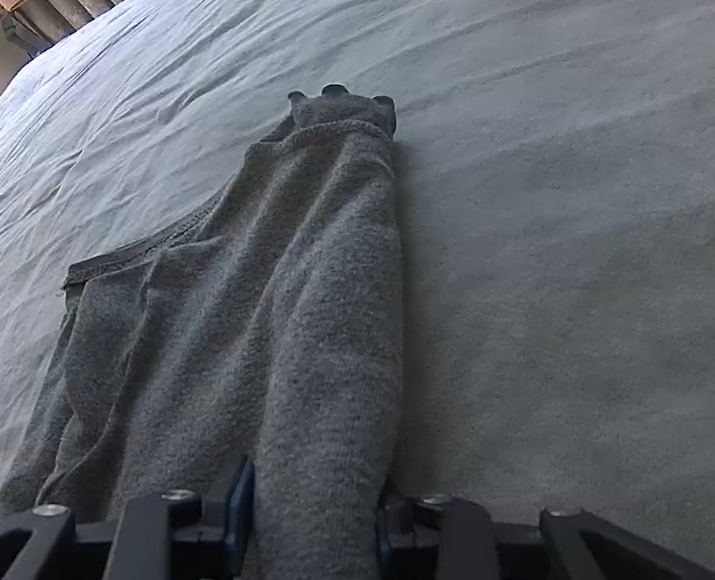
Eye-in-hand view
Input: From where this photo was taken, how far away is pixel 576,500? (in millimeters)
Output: Around 125 mm
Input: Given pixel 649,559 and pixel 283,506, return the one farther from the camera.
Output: Pixel 283,506
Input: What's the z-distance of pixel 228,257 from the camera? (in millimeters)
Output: Around 217 mm
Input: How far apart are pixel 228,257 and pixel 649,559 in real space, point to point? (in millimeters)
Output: Around 180 mm
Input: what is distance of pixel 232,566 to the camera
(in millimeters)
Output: Around 91 mm
